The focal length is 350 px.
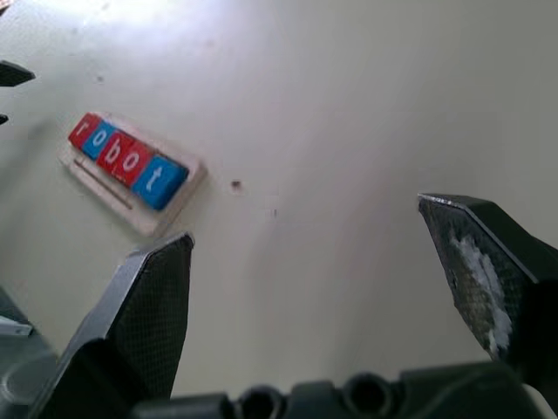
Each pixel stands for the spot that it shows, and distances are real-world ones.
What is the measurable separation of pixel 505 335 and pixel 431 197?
0.041 meters

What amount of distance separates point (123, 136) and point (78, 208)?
6.1cm

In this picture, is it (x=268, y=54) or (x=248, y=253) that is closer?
(x=248, y=253)

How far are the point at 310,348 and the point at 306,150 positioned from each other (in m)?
0.110

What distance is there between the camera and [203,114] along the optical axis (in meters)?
0.252

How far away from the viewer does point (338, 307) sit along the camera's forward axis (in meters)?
0.151

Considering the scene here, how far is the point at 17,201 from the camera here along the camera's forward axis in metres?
0.274

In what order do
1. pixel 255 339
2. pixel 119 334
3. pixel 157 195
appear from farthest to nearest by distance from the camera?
pixel 157 195, pixel 255 339, pixel 119 334

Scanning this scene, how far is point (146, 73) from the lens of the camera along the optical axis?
30.6cm

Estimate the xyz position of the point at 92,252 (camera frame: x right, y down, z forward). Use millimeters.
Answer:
(-118, 28, 222)

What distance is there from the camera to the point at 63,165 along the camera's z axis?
0.913 ft

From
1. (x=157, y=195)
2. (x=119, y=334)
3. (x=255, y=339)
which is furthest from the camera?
(x=157, y=195)

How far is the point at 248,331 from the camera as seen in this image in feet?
0.524

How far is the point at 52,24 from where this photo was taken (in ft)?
1.396

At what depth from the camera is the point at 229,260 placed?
18.3cm

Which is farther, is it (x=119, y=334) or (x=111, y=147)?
(x=111, y=147)

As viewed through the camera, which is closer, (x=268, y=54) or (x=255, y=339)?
(x=255, y=339)

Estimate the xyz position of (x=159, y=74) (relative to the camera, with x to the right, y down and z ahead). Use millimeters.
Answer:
(-100, -117, 298)

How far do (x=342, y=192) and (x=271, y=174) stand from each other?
0.151ft

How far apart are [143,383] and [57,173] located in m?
0.266

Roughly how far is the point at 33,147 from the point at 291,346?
0.298 meters

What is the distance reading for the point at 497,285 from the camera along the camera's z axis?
0.218ft

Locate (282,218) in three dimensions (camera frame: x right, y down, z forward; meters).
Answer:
(0.004, 0.005, 0.186)
